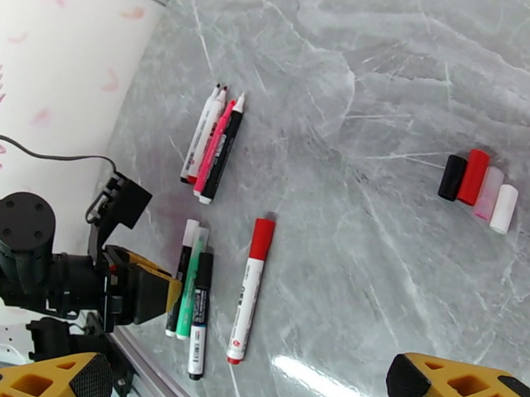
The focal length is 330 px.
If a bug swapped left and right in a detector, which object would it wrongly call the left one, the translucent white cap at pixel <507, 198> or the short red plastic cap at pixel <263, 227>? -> the translucent white cap
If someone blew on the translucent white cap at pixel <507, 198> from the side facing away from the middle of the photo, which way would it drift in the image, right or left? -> left
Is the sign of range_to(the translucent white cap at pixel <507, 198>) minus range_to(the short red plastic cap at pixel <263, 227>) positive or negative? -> negative
